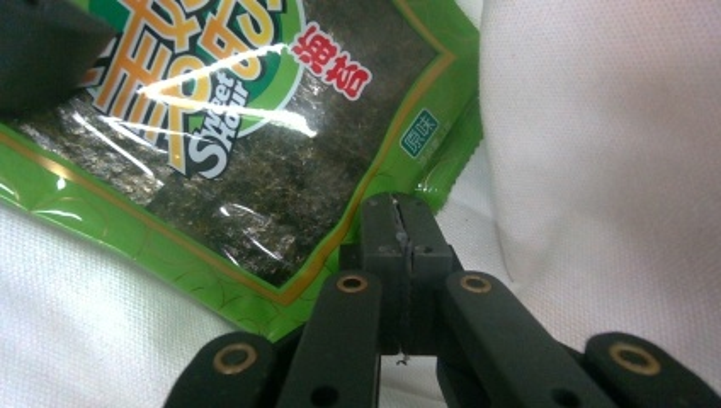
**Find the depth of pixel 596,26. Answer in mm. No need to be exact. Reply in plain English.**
79 mm.

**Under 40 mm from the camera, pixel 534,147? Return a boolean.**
false

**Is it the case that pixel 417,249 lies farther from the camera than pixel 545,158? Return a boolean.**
false

